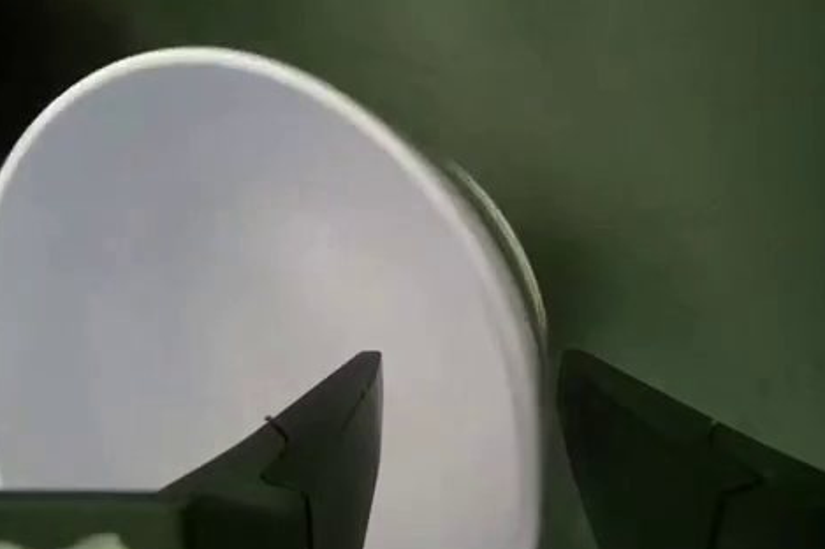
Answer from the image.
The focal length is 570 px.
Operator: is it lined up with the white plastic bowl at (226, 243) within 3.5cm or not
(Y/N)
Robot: N
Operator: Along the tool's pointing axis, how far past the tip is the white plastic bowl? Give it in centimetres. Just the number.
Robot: 9.0
